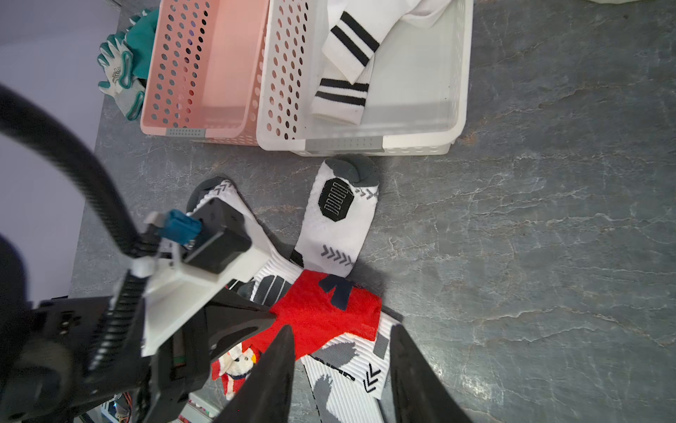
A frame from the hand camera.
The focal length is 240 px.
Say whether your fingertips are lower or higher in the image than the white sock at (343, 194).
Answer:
Lower
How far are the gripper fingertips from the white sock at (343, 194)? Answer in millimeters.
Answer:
214 millimeters
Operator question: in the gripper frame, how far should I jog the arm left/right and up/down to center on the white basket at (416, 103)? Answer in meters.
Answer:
Right: 0.088 meters, up: 0.063 meters
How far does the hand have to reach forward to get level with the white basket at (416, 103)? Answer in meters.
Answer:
0.239 meters
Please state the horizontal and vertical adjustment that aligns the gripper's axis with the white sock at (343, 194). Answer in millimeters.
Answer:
Right: 3 millimeters, down: 34 millimeters
